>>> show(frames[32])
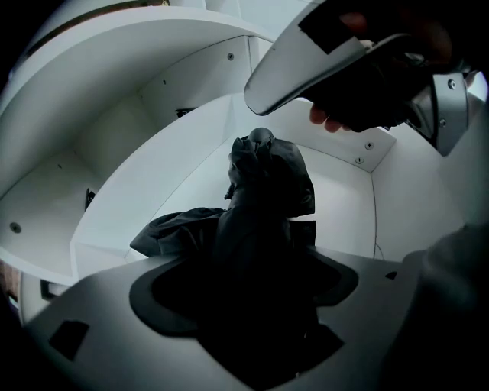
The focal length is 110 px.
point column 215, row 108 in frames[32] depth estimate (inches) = 6.3
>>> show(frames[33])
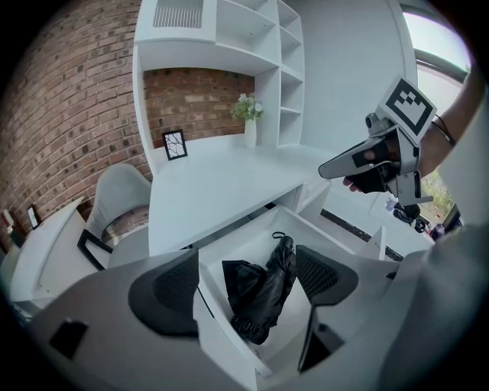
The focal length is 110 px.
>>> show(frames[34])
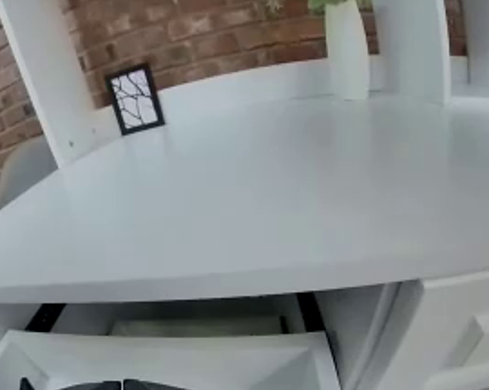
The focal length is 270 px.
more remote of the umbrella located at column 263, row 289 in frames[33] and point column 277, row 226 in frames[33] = point column 277, row 226 in frames[33]
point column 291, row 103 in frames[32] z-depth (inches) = 5.6
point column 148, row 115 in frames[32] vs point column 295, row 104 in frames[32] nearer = point column 295, row 104 in frames[32]
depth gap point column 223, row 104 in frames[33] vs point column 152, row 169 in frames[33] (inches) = 12.0
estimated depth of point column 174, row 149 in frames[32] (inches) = 5.3
